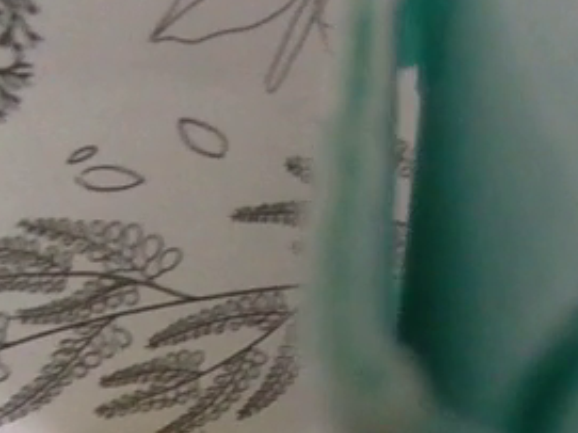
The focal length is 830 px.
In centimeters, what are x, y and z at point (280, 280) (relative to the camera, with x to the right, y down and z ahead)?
(-0.1, 0.7, 9.4)

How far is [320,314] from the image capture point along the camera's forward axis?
0.311 ft

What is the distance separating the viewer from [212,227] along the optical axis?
0.09 meters

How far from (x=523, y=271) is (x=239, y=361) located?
0.116 ft

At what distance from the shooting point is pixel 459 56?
0.09 metres

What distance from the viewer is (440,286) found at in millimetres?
96

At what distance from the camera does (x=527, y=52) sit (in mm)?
95

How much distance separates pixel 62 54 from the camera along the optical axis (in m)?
0.08

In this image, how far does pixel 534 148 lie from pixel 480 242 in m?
0.01

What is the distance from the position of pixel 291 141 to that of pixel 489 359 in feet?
0.12

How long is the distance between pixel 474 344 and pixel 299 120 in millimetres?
33

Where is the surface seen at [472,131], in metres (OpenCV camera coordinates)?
(0.021, -0.010, 0.095)

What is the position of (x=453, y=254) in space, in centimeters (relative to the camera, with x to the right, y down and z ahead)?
(1.9, 0.5, 9.6)

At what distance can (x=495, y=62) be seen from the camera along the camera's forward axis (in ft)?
0.31

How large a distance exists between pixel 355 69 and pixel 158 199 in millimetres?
25

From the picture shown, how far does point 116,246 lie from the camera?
3.44 inches

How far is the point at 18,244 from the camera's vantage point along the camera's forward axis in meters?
0.08
